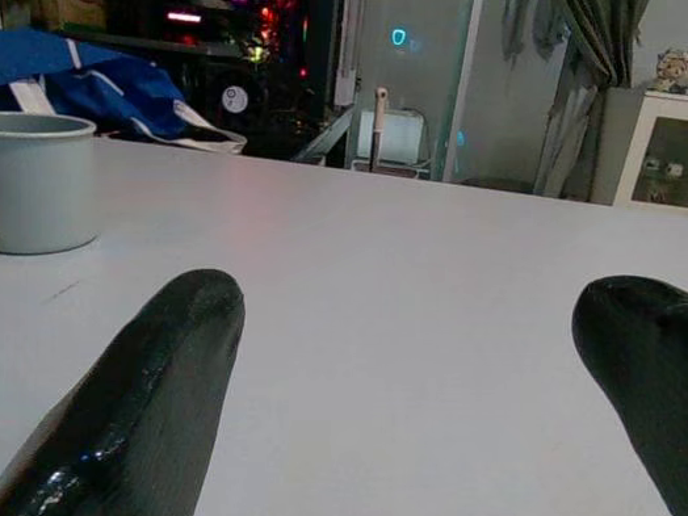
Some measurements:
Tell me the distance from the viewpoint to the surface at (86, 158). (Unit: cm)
roughly 36.1 cm
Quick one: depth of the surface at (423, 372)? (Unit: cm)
roughly 25.9 cm
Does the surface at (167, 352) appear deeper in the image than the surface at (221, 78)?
no
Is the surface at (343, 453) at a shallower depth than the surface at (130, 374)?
no
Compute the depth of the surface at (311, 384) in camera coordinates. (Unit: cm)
roughly 24.2 cm
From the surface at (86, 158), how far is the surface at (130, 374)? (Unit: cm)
roughly 33.8 cm
